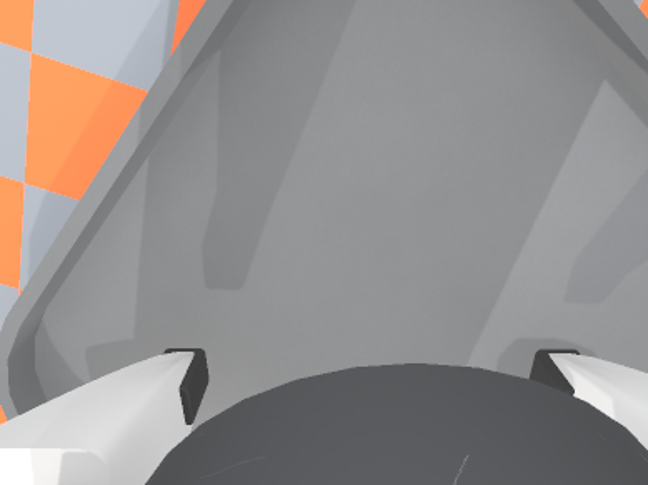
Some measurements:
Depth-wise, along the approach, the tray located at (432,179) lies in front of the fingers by 1.4 cm.
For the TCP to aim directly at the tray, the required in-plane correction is 1.5 cm to the right and 4.6 cm up.
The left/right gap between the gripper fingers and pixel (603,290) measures 6.3 cm to the right.
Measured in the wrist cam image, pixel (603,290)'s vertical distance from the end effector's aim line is 1.8 cm up.
